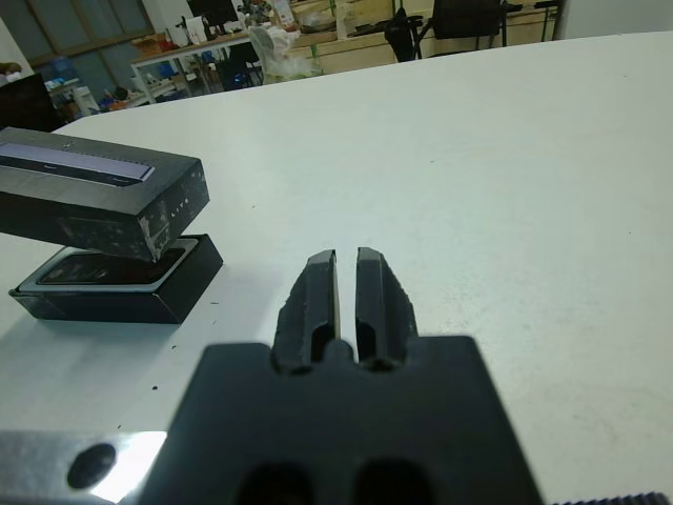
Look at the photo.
Input: Tell me the distance from the viewpoint to the point at (x=428, y=192).
A) 0.7 ft
B) 0.2 ft
C) 0.4 ft
Output: A
Input: Can you tell how far the point at (x=191, y=226) is from the camera?
A) 1.7 ft
B) 0.8 ft
C) 2.6 ft
D) 1.2 ft
Output: B
Input: What is the range offset of the point at (x=308, y=75) behind the point at (x=545, y=416)?
A) 12.8 ft
B) 6.8 ft
Output: B
